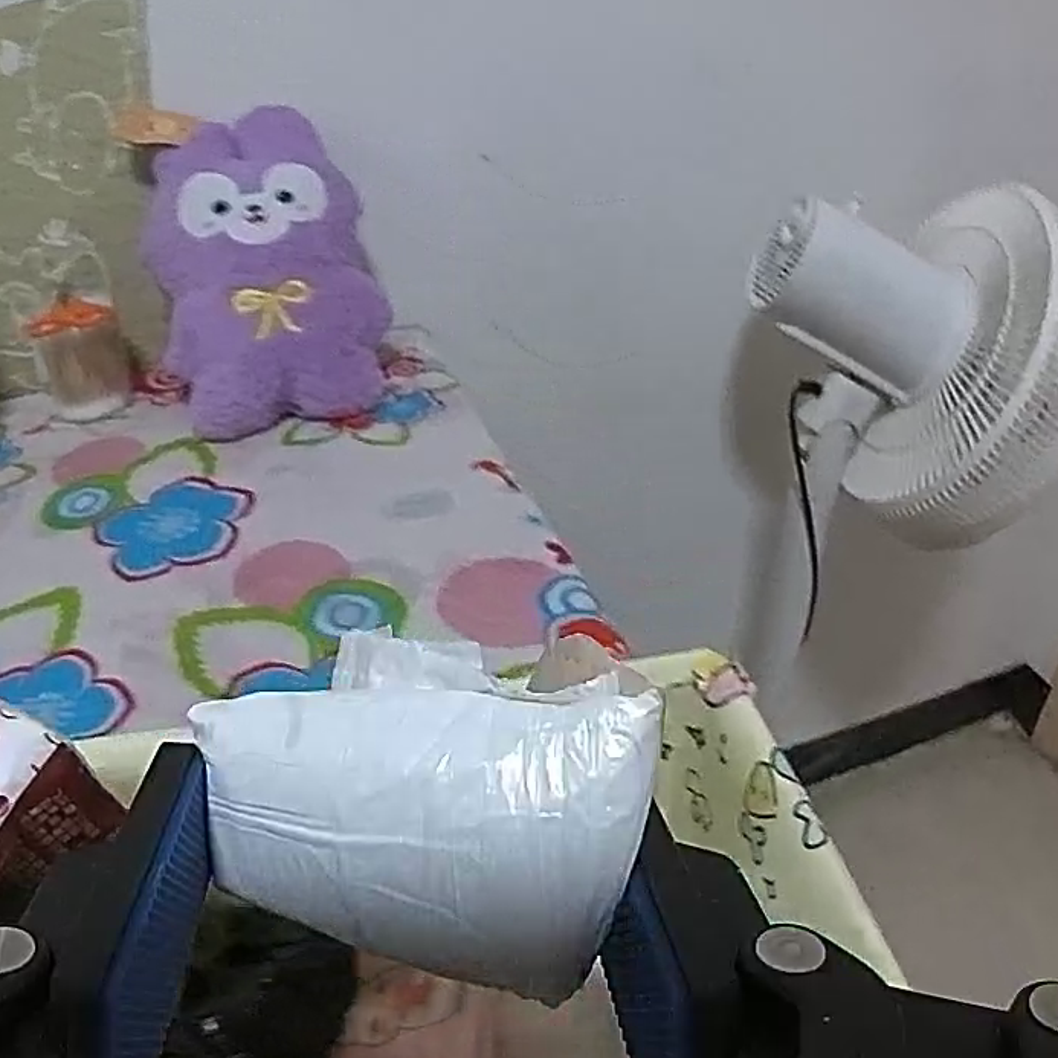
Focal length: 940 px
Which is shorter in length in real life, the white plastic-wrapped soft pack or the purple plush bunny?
The white plastic-wrapped soft pack
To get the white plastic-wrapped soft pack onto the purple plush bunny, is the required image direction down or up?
Up
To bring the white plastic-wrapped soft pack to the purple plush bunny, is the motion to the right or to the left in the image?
Left
